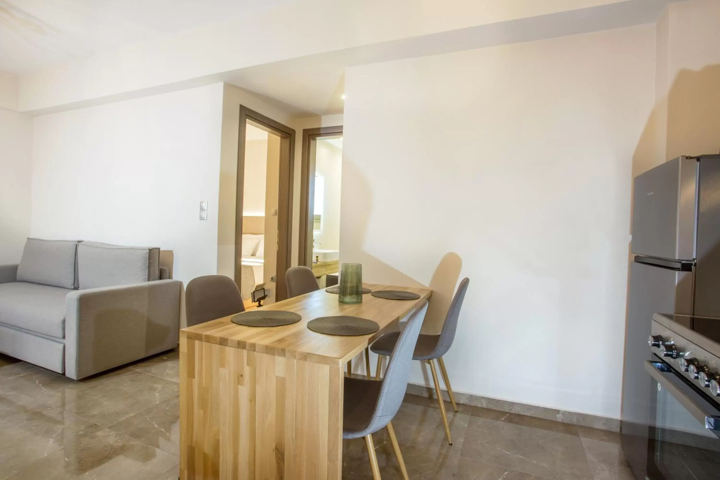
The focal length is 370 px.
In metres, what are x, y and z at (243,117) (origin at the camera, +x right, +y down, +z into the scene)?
(-1.09, -1.14, 3.44)

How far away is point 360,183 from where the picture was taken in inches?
110

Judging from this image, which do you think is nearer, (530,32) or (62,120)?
(530,32)

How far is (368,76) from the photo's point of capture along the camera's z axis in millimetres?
2779

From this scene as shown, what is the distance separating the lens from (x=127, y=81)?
11.3ft

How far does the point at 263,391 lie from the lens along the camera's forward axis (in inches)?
49.2

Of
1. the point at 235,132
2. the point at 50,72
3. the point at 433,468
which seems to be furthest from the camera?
the point at 50,72

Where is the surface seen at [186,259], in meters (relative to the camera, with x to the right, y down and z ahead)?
(-1.59, 0.17, 3.38)

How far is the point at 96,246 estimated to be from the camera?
3.38 meters

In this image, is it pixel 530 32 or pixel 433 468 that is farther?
pixel 530 32

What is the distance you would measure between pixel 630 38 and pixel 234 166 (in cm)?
303

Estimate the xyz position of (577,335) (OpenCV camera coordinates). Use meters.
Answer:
(1.32, 0.58, 2.24)

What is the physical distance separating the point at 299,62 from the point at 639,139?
228 cm

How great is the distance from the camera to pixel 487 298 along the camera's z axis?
244cm

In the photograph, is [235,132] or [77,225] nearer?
[235,132]

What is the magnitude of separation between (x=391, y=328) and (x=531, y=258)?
1.09 metres

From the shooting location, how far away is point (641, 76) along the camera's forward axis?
2133 millimetres

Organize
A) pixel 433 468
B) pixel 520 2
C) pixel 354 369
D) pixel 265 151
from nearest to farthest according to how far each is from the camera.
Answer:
pixel 433 468 → pixel 520 2 → pixel 354 369 → pixel 265 151

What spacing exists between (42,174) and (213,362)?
178 inches

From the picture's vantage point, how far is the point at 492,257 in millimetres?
2424

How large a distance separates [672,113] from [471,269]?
1365 mm

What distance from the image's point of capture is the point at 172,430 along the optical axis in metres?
2.03

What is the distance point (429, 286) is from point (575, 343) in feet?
3.10
